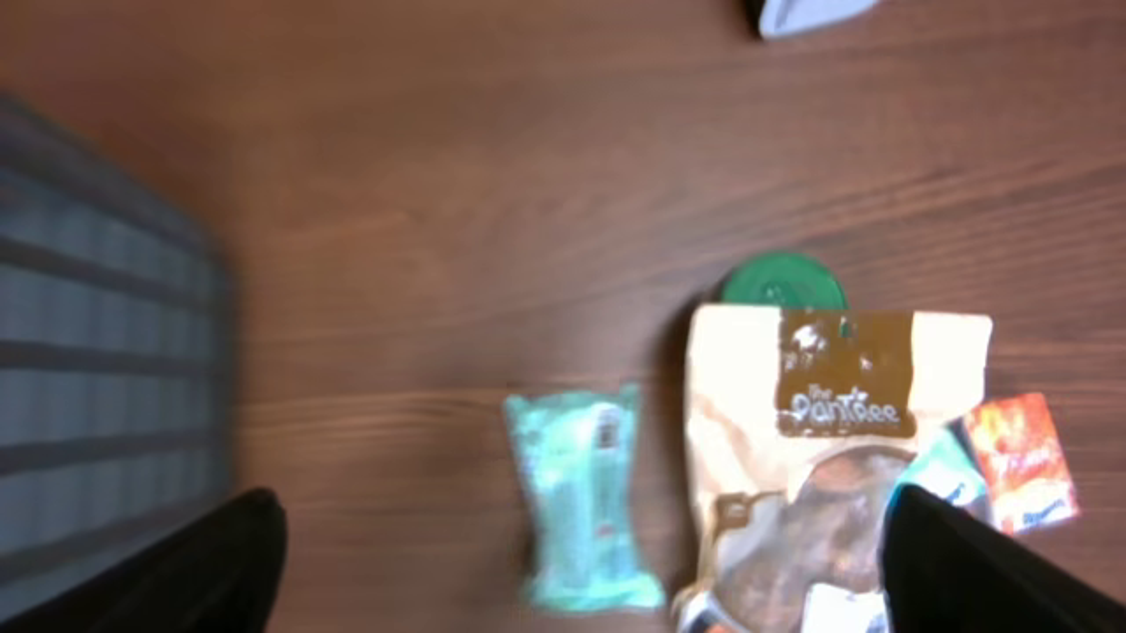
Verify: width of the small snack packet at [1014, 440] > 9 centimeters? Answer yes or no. No
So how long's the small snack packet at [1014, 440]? About 7.1 centimeters
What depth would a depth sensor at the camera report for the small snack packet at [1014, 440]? About 33.1 centimeters
